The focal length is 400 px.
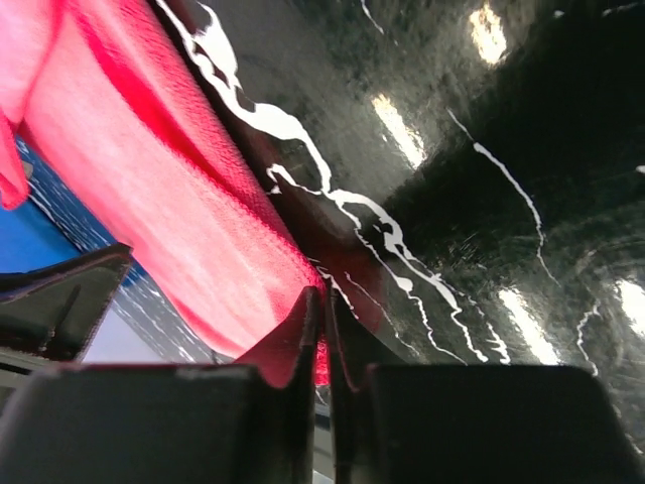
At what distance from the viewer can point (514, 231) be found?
99 mm

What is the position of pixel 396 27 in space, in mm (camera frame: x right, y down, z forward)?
(15, -47, 85)

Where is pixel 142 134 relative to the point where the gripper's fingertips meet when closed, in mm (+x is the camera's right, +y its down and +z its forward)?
(-83, -71, 32)

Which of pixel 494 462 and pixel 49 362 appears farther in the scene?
pixel 49 362

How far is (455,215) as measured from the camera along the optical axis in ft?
0.35

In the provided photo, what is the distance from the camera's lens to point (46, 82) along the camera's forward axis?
0.21 metres

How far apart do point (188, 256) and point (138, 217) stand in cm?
4.6

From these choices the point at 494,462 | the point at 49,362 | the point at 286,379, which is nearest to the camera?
the point at 494,462

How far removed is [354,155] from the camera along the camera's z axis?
11.6 cm

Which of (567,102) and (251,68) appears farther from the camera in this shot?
(251,68)

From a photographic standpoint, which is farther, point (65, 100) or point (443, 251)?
point (65, 100)

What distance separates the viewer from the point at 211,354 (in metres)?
0.43

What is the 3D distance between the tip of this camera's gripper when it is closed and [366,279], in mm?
19

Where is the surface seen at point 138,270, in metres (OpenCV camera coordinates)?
(-0.183, 0.024, 0.382)

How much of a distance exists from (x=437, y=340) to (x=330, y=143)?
85 mm

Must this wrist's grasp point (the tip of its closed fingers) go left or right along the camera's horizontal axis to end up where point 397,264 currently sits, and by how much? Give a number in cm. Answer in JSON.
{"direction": "right", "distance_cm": 2.6}

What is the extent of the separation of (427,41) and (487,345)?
99mm

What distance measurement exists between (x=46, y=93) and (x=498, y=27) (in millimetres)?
239

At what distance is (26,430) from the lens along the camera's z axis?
3.1 cm

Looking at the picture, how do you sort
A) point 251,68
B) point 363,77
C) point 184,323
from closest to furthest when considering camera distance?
point 363,77, point 251,68, point 184,323

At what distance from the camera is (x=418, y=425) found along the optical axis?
0.04m

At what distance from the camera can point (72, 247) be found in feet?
1.66

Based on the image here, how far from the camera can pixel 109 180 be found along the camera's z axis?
24.9 centimetres

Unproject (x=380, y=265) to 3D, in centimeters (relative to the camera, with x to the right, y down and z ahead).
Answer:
(1.9, 0.7, 14.3)

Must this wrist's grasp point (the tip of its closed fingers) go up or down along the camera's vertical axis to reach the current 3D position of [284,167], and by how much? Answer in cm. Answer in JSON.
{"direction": "up", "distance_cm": 4.7}

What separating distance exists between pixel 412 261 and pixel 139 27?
0.384 feet

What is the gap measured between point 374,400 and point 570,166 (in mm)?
69
